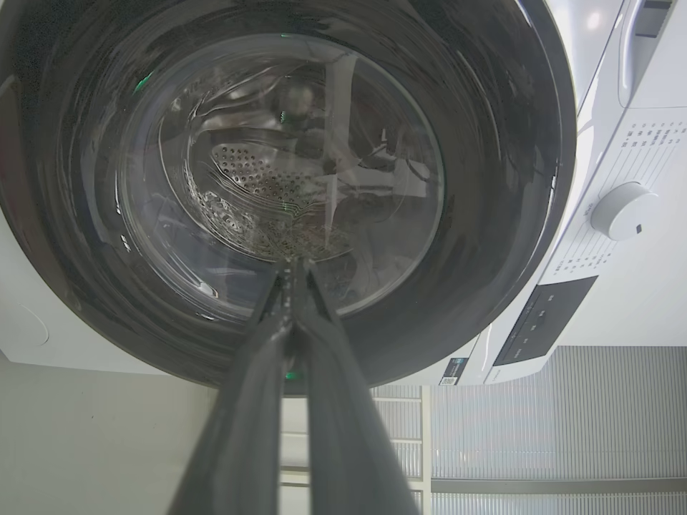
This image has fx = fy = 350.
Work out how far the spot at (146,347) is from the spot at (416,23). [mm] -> 430
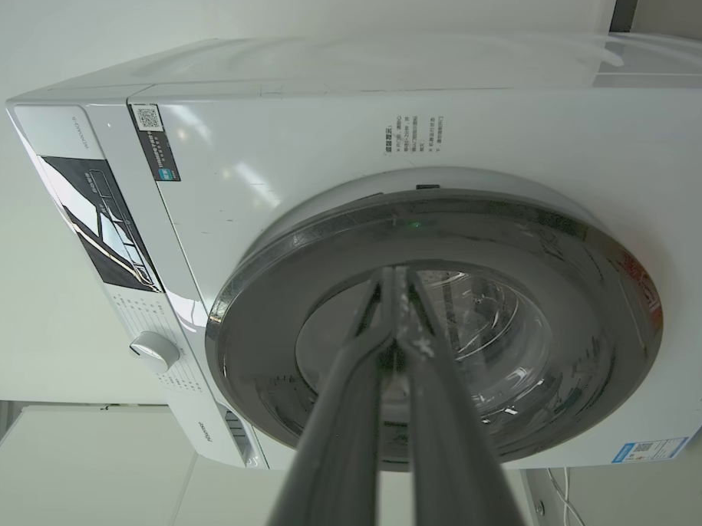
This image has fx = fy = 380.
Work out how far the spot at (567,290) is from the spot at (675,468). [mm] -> 628
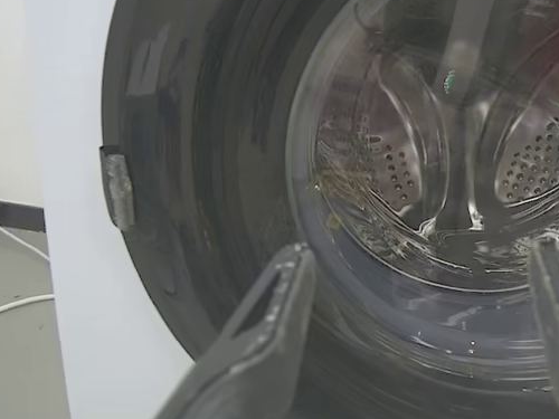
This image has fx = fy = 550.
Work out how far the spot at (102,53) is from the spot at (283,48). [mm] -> 108
